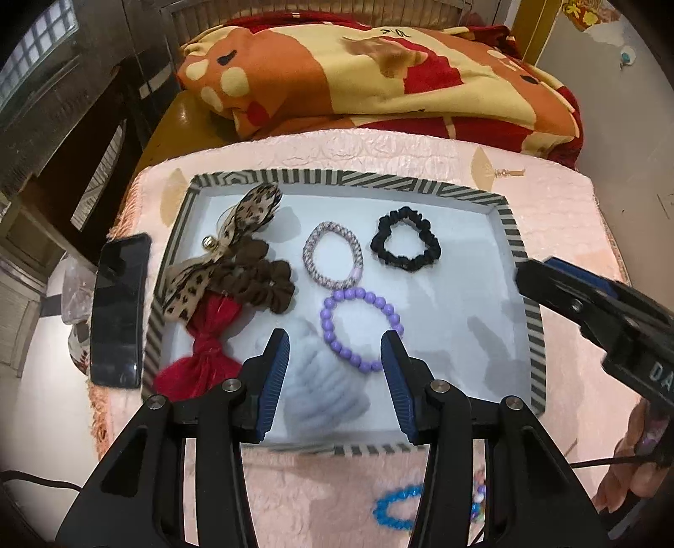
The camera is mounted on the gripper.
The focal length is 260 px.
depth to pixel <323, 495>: 6 in
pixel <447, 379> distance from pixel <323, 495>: 6 in
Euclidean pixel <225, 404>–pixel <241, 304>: 5 in
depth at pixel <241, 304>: 7 in
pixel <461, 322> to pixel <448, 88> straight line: 11 in
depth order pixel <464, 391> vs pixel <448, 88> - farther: pixel <448, 88>
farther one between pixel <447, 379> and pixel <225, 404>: pixel <447, 379>
